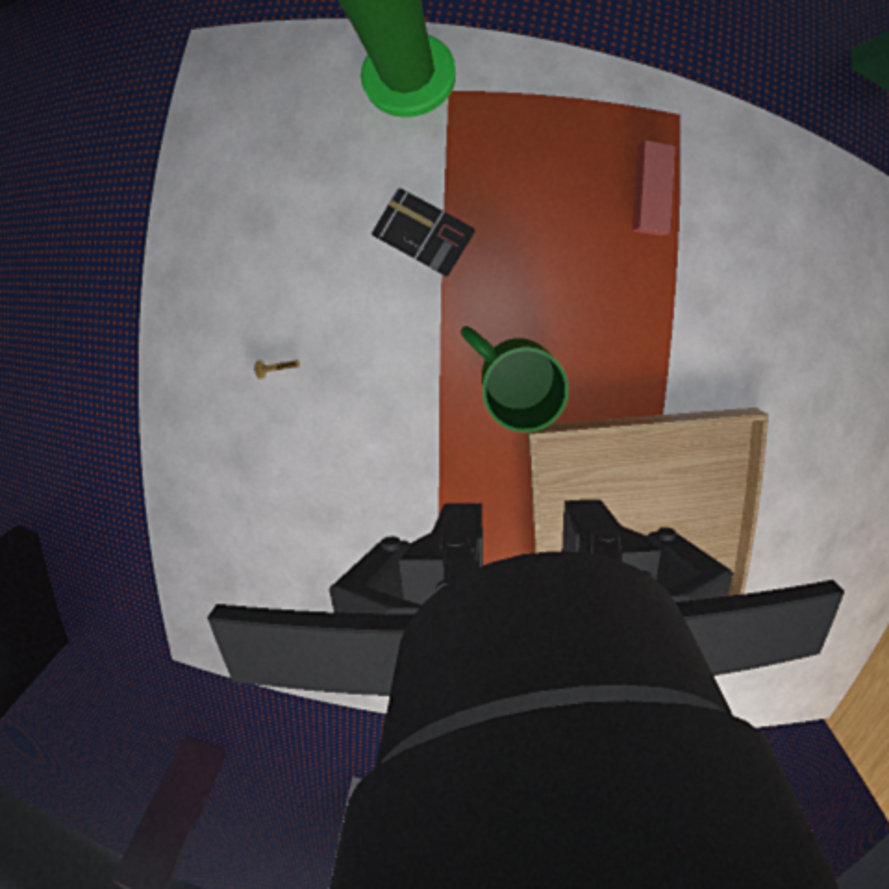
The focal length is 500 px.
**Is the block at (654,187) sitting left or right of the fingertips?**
right

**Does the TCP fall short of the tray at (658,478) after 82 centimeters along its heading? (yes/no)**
no

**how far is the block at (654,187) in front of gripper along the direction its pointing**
~33.2 centimeters

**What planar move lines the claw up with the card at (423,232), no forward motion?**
left: 6.7 centimeters, up: 11.3 centimeters

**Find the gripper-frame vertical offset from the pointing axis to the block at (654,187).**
up: 16.2 centimeters

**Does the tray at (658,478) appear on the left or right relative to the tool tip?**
right

